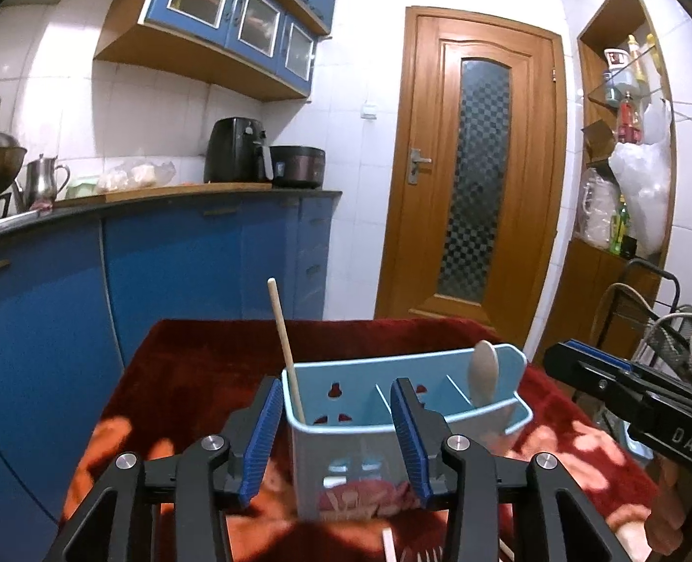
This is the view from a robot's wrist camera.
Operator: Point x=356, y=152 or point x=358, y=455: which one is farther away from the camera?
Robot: point x=356, y=152
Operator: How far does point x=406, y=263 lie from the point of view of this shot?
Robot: 1.54 m
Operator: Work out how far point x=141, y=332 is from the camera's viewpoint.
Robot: 0.57 m
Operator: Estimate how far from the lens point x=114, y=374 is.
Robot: 0.49 m
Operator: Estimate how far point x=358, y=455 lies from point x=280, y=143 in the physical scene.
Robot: 1.72 m
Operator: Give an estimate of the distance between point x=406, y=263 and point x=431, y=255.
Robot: 0.14 m
